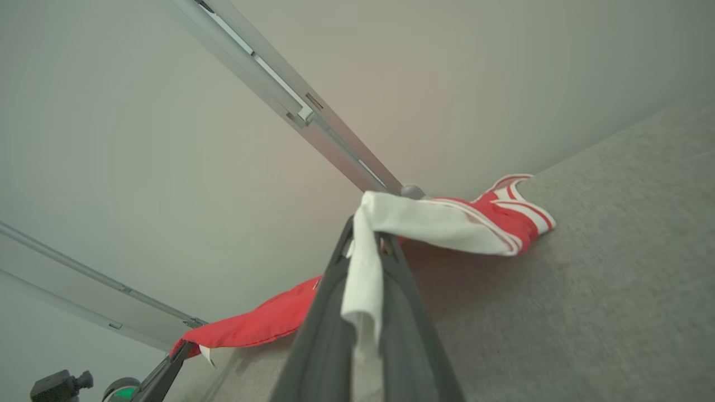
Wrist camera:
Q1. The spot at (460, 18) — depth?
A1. 371 millimetres

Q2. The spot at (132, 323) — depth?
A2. 954 millimetres

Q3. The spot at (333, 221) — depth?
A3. 646 millimetres

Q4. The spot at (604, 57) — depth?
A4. 376 millimetres

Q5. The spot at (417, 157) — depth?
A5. 522 millimetres

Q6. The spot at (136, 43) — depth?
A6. 437 millimetres

